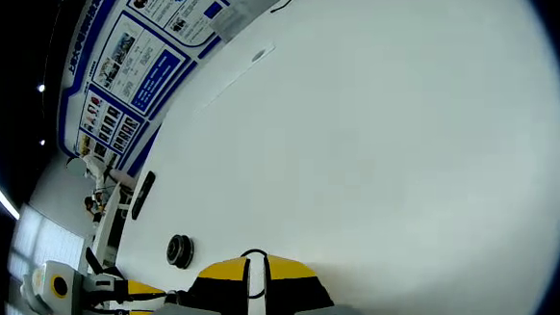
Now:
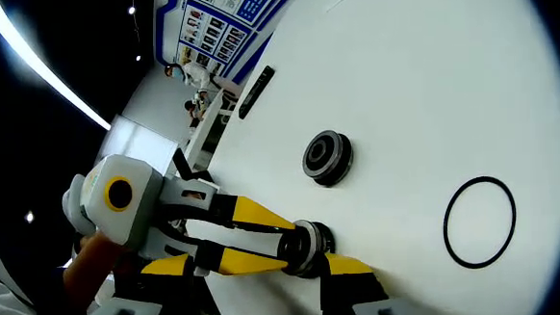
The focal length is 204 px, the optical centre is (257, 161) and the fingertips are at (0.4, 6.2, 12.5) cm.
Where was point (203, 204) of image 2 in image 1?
[110, 288]
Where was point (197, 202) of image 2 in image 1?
[106, 287]
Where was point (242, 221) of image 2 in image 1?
[134, 293]
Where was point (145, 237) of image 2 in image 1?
[81, 314]
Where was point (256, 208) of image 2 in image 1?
[140, 285]
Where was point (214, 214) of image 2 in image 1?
[117, 292]
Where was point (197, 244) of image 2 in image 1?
[113, 313]
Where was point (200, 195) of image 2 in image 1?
[106, 282]
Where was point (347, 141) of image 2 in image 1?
[187, 239]
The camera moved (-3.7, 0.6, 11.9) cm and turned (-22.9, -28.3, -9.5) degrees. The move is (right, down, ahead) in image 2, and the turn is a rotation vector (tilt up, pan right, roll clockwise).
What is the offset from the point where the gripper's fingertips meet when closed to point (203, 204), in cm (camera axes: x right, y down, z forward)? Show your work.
Match in image 1: (110, 288)
Lens distortion: too large to triangulate
Depth by eye: about 15.8 cm
Right of the camera: about -4.3 cm
Down from the camera: about 3.5 cm
From the fingertips = (right, down, depth) - fingertips = (-4.3, 3.5, 15.8) - (0.4, 6.2, 12.5) = (-4.7, -2.7, 3.3) cm
Is that point where the fingertips would close? no
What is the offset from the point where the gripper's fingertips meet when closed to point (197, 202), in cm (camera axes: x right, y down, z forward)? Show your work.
Match in image 1: (106, 287)
Lens distortion: too large to triangulate
Depth by eye: about 16.1 cm
Right of the camera: about -4.9 cm
Down from the camera: about 3.4 cm
From the fingertips = (right, down, depth) - fingertips = (-4.9, 3.4, 16.1) - (0.4, 6.2, 12.5) = (-5.3, -2.8, 3.6) cm
Is that point where the fingertips would close? no
